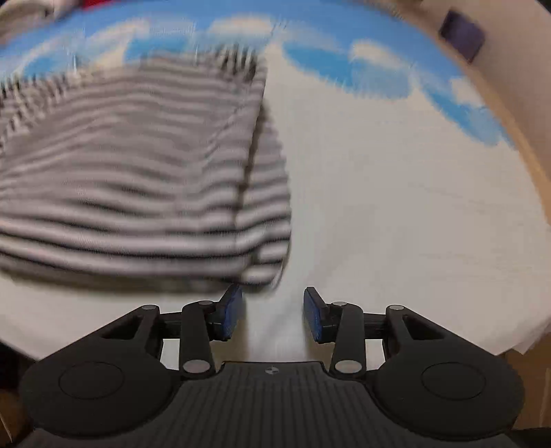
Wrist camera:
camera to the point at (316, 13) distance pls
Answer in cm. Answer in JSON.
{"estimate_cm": 55.8}
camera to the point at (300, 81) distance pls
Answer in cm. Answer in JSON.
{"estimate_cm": 32.8}
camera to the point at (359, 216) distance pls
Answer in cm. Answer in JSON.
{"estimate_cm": 23.6}
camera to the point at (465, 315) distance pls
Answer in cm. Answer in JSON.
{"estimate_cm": 20.5}
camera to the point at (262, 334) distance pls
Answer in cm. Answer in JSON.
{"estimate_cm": 17.4}
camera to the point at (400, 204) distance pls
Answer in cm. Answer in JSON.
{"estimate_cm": 25.4}
